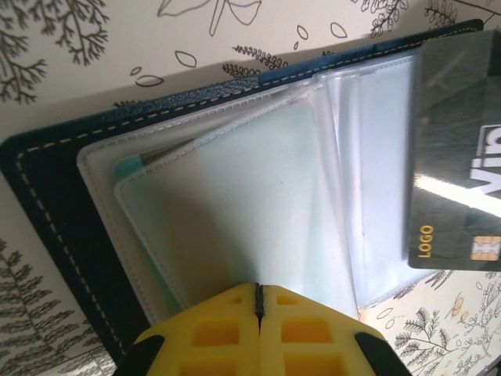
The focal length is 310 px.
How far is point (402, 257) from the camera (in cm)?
12.8
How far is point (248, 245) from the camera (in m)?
0.09
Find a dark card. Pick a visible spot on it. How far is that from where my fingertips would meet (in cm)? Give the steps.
Where the fingertips would meet: pixel (259, 300), depth ≈ 9.4 cm
Dark card: pixel (453, 153), depth ≈ 10.3 cm
Ahead = object depth - fingertip depth = 10.3 - 9.4 = 0.9 cm
Right of the fingertips ≈ 6.6 cm
Down from the fingertips ≈ -4.6 cm
Distance = √(ahead² + right² + down²) = √(0.9² + 6.6² + (-4.6)²) = 8.1 cm
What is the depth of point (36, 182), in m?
0.07
